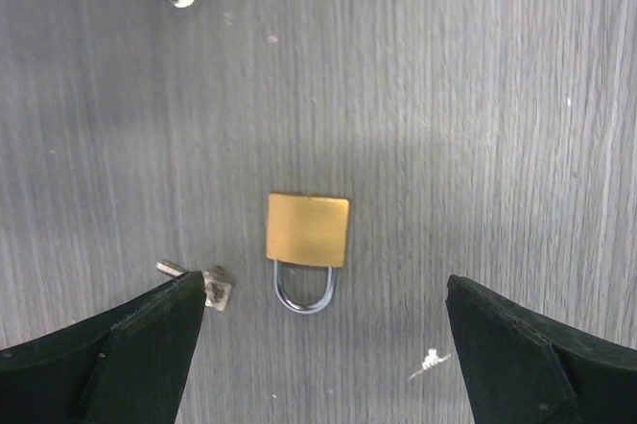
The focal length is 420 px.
> how far forward along the approach axis is the gold padlock relative to the finger tips
A: 0.041 m B: 0.023 m
A
> Left/right offset of the gold padlock with respect to the end effector? Give it in m.
0.007 m to the left
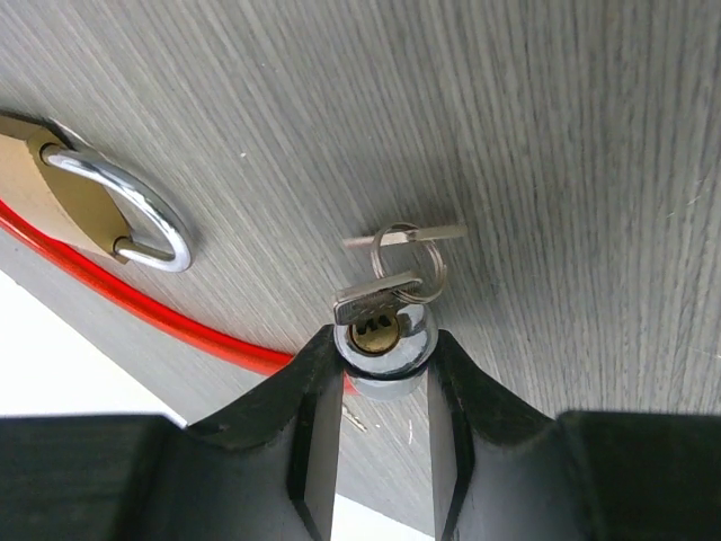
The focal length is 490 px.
> how far forward along the approach axis is the brass padlock at 59,200 relative to the finger tips
A: 0.028 m B: 0.054 m C: 0.014 m D: 0.106 m
B
> Left/right offset of the silver key at 366,301 with respect to the end effector? Give it in m.
0.003 m to the left
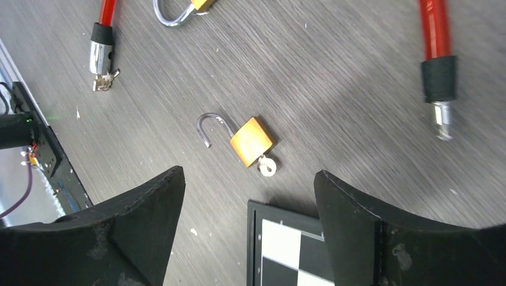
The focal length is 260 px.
> how far forward along the approach axis is the padlock at 252,141 relative to the finger tips
A: 0.136 m B: 0.065 m C: 0.286 m
B
